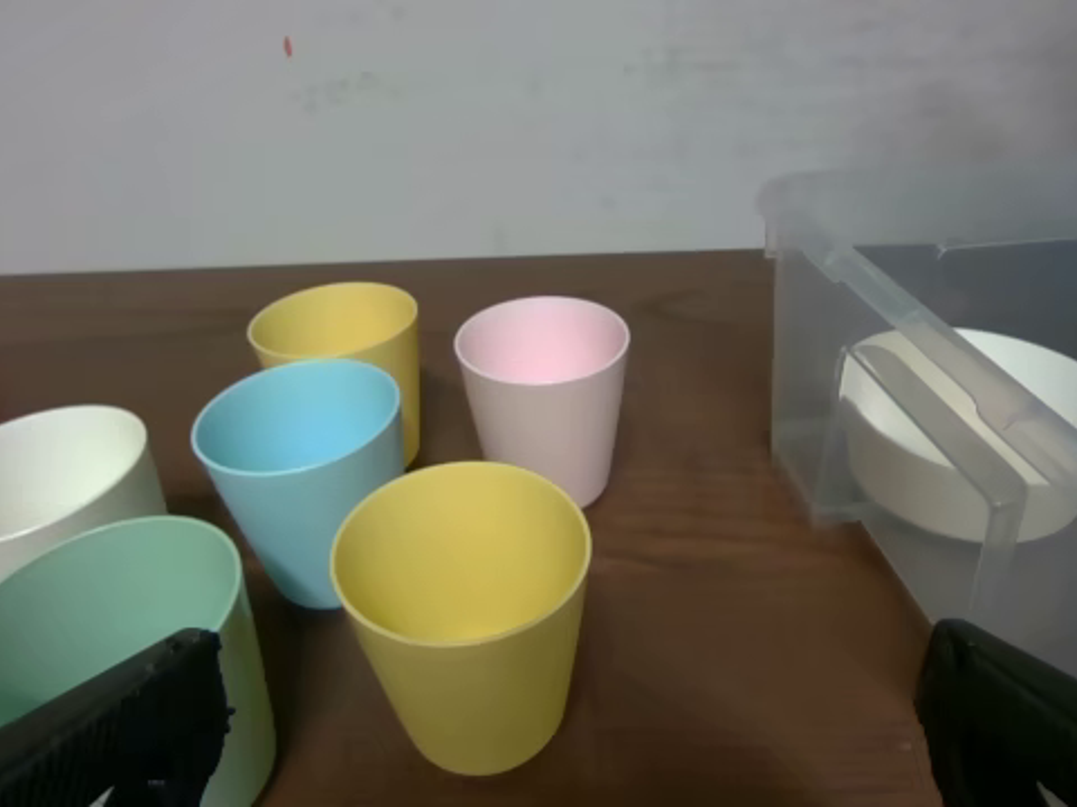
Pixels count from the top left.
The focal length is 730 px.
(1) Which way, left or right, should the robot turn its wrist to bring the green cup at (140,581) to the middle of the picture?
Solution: left
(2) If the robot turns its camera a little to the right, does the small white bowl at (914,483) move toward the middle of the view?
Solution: yes
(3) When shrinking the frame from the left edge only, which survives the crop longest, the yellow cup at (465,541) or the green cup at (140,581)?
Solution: the yellow cup
